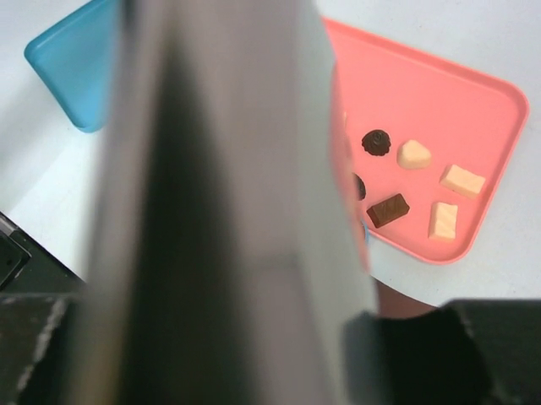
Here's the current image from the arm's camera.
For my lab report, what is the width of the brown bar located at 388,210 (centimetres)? My estimate is 2.1 centimetres.
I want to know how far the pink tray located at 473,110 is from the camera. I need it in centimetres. I'd estimate 35.4 centimetres.
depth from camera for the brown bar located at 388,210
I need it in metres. It's 0.319 metres away.
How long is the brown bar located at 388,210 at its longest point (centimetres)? 3.7 centimetres end to end.
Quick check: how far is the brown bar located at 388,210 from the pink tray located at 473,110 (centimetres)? I'd say 15.5 centimetres.
